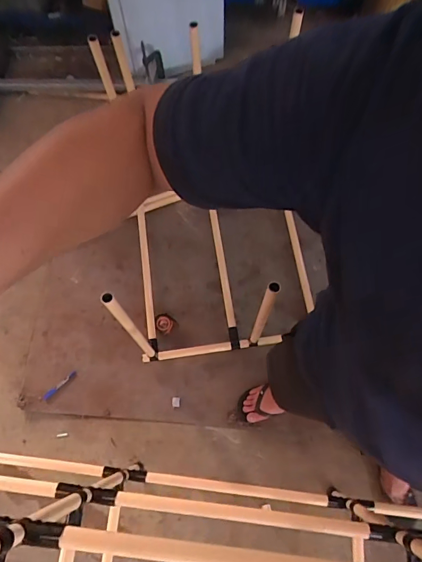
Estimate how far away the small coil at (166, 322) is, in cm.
148.0
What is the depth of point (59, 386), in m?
1.423
